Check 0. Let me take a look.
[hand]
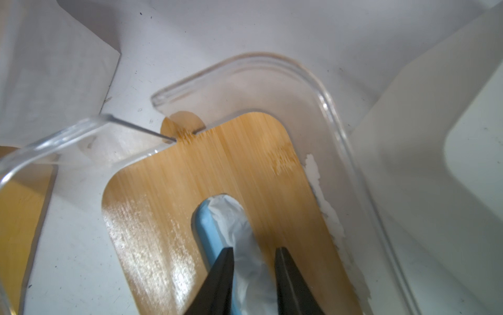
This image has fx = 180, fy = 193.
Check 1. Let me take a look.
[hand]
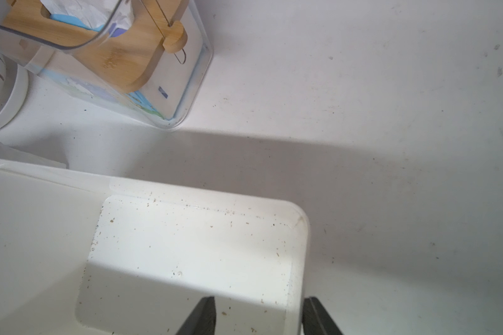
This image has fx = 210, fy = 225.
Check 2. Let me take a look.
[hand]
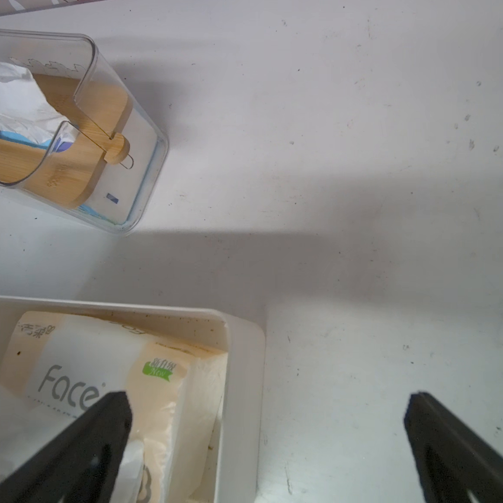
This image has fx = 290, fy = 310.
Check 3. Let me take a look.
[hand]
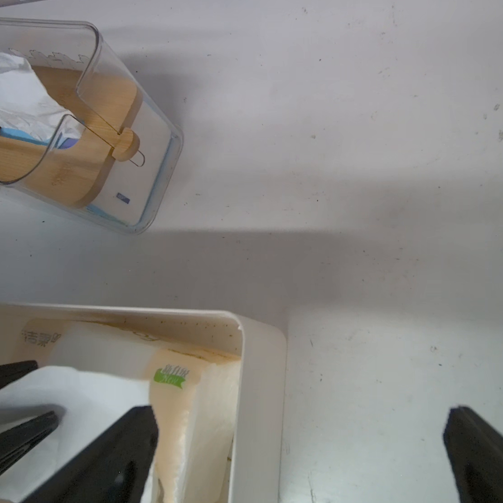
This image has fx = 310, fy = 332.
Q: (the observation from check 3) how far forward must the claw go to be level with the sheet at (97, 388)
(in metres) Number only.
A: 0.046
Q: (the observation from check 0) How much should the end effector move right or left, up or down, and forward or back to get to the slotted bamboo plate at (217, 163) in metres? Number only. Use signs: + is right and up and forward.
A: -0.019, 0.043, 0.019
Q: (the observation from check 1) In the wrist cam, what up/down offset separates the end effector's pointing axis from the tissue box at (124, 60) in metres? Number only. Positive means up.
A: 0.097
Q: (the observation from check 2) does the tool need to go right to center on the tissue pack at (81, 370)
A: No.
